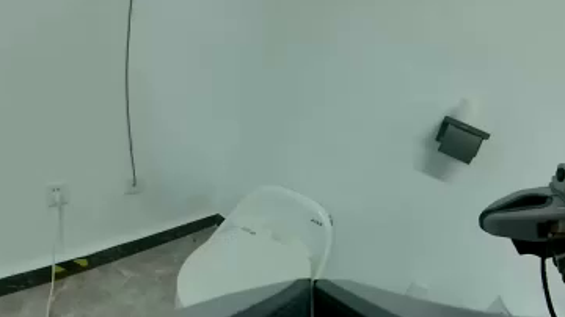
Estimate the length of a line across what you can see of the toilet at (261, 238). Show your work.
True size ≈ 51.2 cm
Edge pixels: (190, 254), (331, 223)
Size in the image = sqrt((331 - 190)^2 + (254 - 223)^2) = 144 px
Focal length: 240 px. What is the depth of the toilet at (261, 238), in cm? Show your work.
Distance = focal length * true size / size in the image = 240 * 51.2 / 144 = 85.3 cm
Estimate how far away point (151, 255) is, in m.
1.092
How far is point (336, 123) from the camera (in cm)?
110.9
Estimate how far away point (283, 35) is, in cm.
116.0
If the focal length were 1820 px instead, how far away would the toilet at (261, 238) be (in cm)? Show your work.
Distance = focal length * true size / size in the image = 1820 * 51.2 / 144 = 647.1 cm
